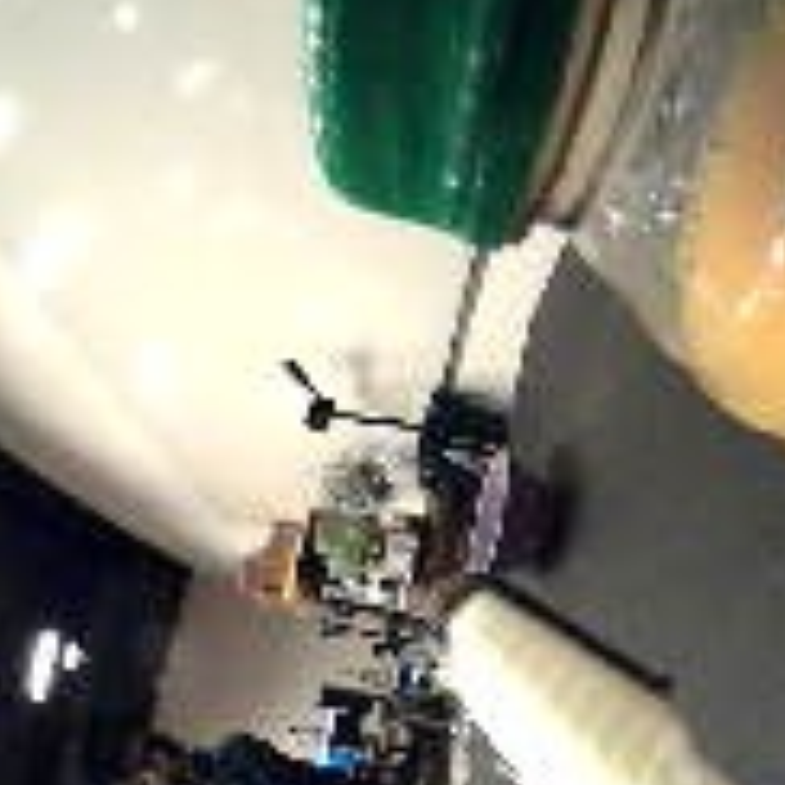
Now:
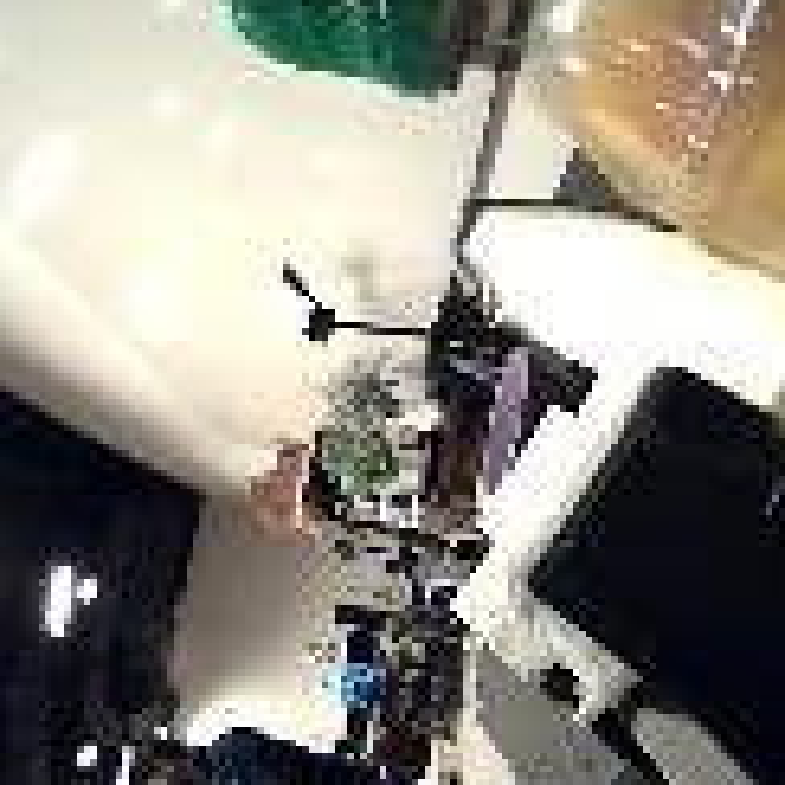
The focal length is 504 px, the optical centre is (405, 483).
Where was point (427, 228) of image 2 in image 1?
[423, 326]
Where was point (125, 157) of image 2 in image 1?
[143, 243]
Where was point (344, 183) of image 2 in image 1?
[347, 282]
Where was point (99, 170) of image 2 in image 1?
[117, 253]
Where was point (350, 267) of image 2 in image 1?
[349, 359]
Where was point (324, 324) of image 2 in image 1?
[323, 414]
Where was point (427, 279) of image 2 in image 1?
[422, 374]
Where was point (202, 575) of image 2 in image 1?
[187, 650]
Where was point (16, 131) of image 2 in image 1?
[40, 207]
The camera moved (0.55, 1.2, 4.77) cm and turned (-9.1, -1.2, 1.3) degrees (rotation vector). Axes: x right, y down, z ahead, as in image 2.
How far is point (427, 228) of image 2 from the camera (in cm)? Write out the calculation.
Match in image 1: (423, 326)
Lens distortion: too large to triangulate
Estimated depth ≈ 101.1 cm
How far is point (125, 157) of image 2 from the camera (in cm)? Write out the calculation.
Match in image 1: (143, 243)
Lens distortion: too large to triangulate
Estimated depth ≈ 88.0 cm
